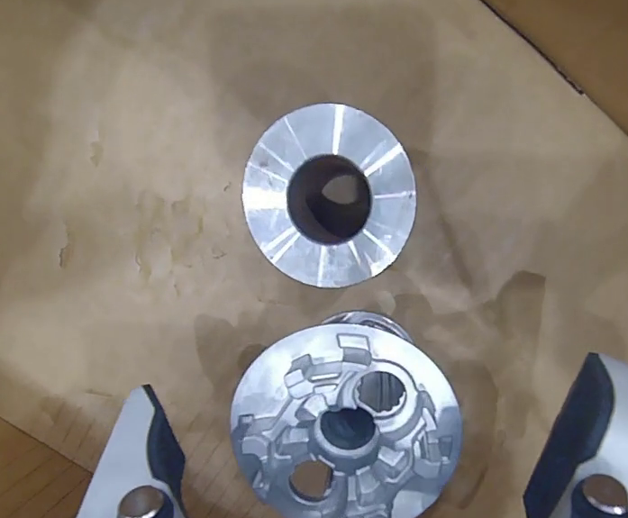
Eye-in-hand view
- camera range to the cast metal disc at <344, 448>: 9.8 centimeters
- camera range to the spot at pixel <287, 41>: 14.7 centimeters
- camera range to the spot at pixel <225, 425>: 16.5 centimeters
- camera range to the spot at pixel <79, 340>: 17.1 centimeters
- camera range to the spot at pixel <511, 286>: 14.1 centimeters
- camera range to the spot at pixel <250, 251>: 15.6 centimeters
